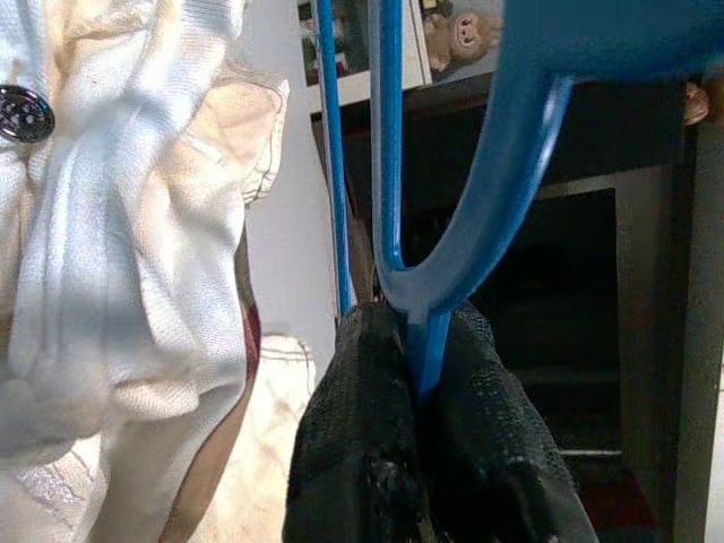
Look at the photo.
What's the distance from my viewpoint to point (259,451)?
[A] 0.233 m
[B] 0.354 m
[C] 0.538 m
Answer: [B]
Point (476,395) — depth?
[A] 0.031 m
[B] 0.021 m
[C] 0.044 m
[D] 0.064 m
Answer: [D]
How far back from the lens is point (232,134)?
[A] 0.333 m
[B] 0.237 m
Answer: [A]
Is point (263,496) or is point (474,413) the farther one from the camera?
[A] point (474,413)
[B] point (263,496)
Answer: [B]
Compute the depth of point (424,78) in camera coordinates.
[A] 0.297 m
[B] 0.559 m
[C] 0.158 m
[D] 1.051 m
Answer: [D]
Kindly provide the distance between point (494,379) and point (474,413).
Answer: 0.007 m
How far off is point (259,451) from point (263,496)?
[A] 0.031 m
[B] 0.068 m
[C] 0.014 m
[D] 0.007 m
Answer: [A]
